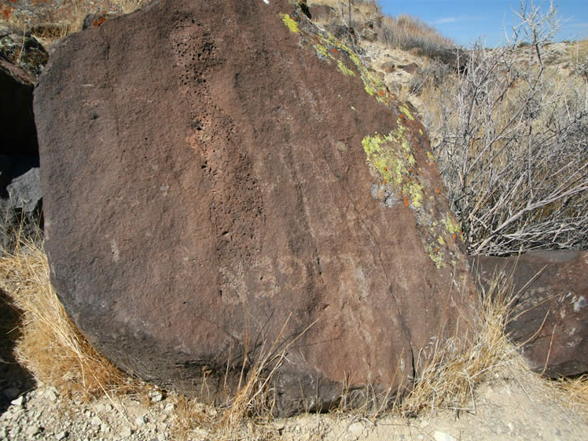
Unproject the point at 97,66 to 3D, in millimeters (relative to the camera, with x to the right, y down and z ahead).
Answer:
(-864, -679, 1972)

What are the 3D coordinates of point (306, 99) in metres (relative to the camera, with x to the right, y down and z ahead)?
(0.06, -0.63, 2.31)

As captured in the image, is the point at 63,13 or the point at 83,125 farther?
the point at 63,13

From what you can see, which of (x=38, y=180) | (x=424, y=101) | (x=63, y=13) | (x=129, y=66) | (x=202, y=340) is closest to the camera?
(x=202, y=340)

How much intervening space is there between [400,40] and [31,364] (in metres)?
10.6

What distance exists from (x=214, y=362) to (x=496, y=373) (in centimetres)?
137

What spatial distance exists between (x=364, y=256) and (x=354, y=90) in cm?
96

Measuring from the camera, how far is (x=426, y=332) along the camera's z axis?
206 cm

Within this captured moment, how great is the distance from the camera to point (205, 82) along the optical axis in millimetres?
2152

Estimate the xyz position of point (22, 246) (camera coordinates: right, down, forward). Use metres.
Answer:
(-1.70, 0.16, 2.81)

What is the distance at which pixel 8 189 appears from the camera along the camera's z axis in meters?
2.85

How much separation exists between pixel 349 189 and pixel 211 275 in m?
0.82

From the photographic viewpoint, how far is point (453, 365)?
2044 millimetres

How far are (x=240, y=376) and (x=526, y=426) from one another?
1276 mm

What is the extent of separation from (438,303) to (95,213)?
5.23 feet

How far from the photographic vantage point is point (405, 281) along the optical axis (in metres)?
2.13

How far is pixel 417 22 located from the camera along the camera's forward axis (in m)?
14.8

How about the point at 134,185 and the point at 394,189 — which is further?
the point at 394,189

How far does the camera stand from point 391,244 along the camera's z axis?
7.18ft

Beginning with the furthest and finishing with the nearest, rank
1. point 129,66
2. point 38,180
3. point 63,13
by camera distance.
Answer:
point 63,13 > point 38,180 > point 129,66

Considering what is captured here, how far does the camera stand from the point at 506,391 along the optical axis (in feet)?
6.85

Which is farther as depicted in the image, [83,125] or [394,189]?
[394,189]

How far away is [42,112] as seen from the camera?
187cm
